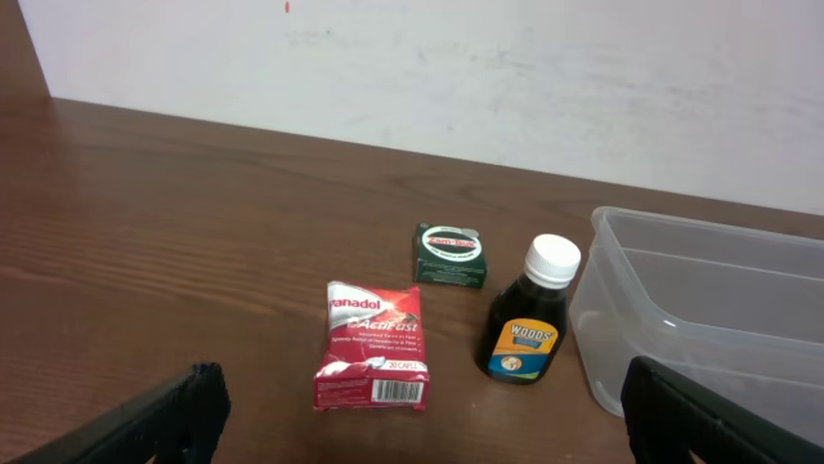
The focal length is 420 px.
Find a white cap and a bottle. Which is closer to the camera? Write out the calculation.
White cap: pixel (554, 257), depth ~ 23.9 cm
Bottle: pixel (524, 330), depth ~ 26.6 cm
Compare the depths: 23.9 < 26.6
Closer to the camera: white cap
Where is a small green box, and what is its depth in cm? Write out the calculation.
Position in the image: (451, 262)
Edge pixels: (416, 251), (484, 259)
Span in the image = sqrt((484 - 416)**2 + (259 - 251)**2) = 68 px
Actual span ~ 6.1 cm
Distance from the camera = focal length * actual span / span in the image = 420 * 6.1 / 68 = 37.7 cm
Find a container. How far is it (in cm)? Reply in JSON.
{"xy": [699, 295], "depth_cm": 36.2}
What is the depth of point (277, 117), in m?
0.598
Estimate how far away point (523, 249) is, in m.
0.441
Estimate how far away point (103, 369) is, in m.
0.264
